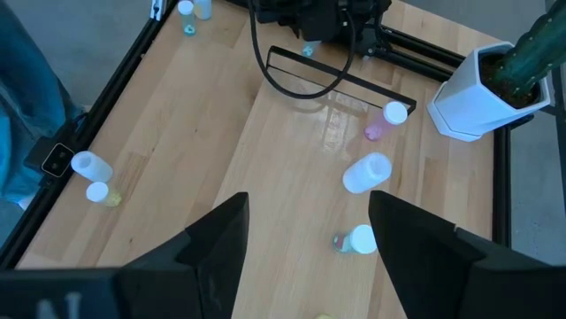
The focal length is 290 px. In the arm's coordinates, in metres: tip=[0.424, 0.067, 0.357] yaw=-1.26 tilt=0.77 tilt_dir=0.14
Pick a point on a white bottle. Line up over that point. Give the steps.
White bottle: at (368, 173)
Going straight down, the gripper lands at: (259, 254)
Error right in the image: about 0.106 m
Error up in the image: about 0.077 m
Image right, in the arm's axes = (cos(yaw), sin(yaw)) = (cos(-1.26), sin(-1.26)) = (0.306, -0.952)
Image up, in the arm's axes = (-sin(yaw), cos(yaw)) = (0.952, 0.306)
Move = error right * image right + error up * image up = 0.106 * (0.306, -0.952) + 0.077 * (0.952, 0.306) = (0.106, -0.077) m
Goal = tip + move = (0.424, 0.067) + (0.106, -0.077) = (0.530, -0.010) m
Distance to move = sqrt(0.106^2 + (-0.077)^2) = 0.131 m
Lined up before moving (within 0.02 m)? 0.131 >= 0.02, so no
